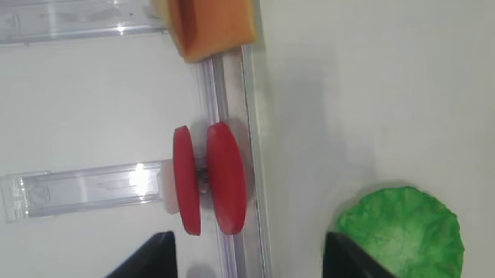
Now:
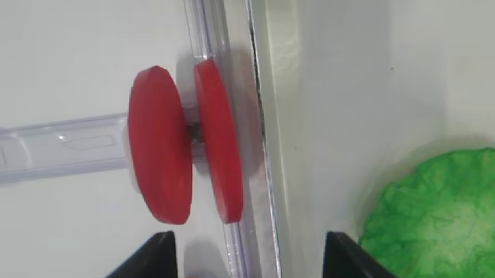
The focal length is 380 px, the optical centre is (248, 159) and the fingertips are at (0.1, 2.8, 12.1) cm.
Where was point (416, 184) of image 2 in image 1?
[361, 212]
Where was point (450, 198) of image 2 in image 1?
[385, 223]
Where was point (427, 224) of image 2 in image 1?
[371, 243]
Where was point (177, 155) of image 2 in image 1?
[194, 187]
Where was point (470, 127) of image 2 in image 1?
[394, 173]
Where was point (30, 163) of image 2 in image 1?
[72, 200]
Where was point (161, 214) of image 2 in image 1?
[189, 229]
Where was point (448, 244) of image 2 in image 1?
[387, 258]
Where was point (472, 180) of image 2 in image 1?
[399, 209]
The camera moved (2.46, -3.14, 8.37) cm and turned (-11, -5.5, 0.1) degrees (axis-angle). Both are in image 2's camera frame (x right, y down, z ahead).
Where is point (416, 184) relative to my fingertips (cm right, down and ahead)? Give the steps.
Same point in image 1: (361, 212)
Lens distortion: small
Without the rotation = (361, 212) rotated by (11, 5.5, -0.1) degrees = (401, 139)
Shift in y = 139 - 184 = -45 px
Pixels from centre = 139 - 159 = -20 px
Depth = (focal length · move down - pixels from centre · move ahead) / shift = (380 · (-3.14) - (-20) · 8.37) / (-45) = (-1193.2 - (-167.4)) / (-45) = -1025.8 / (-45) = 22.8 cm
Right of the camera = (x - centre x) · depth / focal length = (416 - 248) · 22.8 / 380 = 10.1 cm
Down from the camera = (y - centre y) · depth / focal length = (184 - 159) · 22.8 / 380 = 1.5 cm
From the fingertips = (right, down, depth) - fingertips = (10.1, 1.5, 22.8) - (0.1, 2.8, 12.1) = (10.0, -1.3, 10.7) cm
If I closed now, would that point be between the fingertips? no
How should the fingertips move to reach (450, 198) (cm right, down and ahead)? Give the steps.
Same point in image 1: (385, 223)
Lens distortion: small
Without the rotation = (385, 223) rotated by (11, 5.5, -0.1) degrees = (426, 150)
Shift in y = 150 - 198 = -48 px
Pixels from centre = 150 - 159 = -9 px
Depth = (focal length · move down - pixels from centre · move ahead) / shift = (380 · (-3.14) - (-9) · 8.37) / (-48) = (-1193.2 - (-75.33)) / (-48) = -1117.87 / (-48) = 23.3 cm
Right of the camera ≈ 12.2 cm
Down from the camera ≈ 2.3 cm
From the fingertips = (right, down, depth) - fingertips = (12.2, 2.3, 23.3) - (0.1, 2.8, 12.1) = (12.1, -0.5, 11.2) cm
If I closed now, would that point be between the fingertips? no
